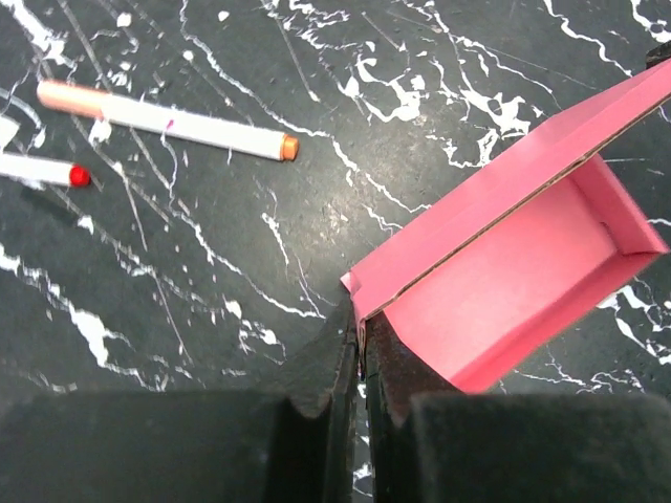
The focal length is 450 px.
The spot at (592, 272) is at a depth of 22 centimetres.
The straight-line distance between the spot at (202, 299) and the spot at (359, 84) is 13 centimetres.
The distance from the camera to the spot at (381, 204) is 23 centimetres.
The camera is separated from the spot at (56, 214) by 23 centimetres.
